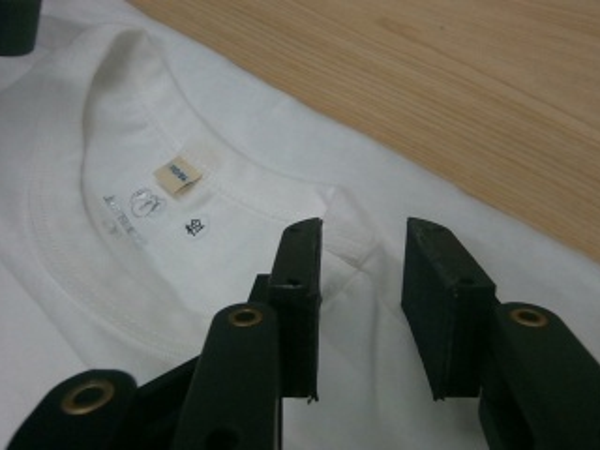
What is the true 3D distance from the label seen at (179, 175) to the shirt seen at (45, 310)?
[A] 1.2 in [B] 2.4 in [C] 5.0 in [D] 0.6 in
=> B
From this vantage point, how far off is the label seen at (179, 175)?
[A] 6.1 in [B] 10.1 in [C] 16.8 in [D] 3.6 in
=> A
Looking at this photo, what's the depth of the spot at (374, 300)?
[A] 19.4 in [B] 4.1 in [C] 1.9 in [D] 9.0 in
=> B
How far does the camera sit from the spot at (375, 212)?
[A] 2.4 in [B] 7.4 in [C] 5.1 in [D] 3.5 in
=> C
